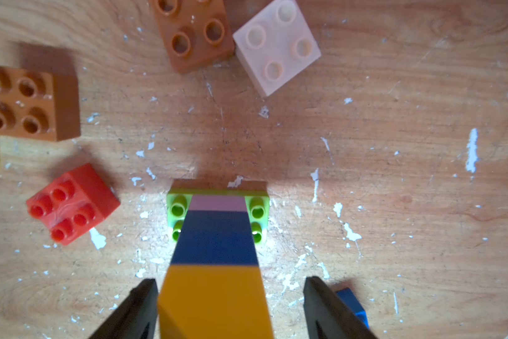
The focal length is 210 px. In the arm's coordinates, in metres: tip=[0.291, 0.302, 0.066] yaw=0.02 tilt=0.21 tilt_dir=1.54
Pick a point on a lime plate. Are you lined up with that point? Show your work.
Lime plate: pixel (177, 211)
Going straight down, the gripper lands at: (231, 228)
Error right in the picture ≈ -0.033 m
Error up in the picture ≈ 0.017 m
Picture right, in the arm's axes = (cos(yaw), sin(yaw)) = (cos(0.02), sin(0.02)) = (1.000, 0.020)
Picture up, in the arm's axes = (-sin(yaw), cos(yaw)) = (-0.020, 1.000)
Move = error right × picture right + error up × picture up = -0.033 × (1.000, 0.020) + 0.017 × (-0.020, 1.000) = (-0.033, 0.016) m
New position = tip + move = (0.291, 0.302) + (-0.033, 0.016) = (0.258, 0.318) m
Length of the move = √((-0.033)² + 0.016²) = 0.037 m
Lined up (within 0.02 m)? 0.037 ≥ 0.02, so no
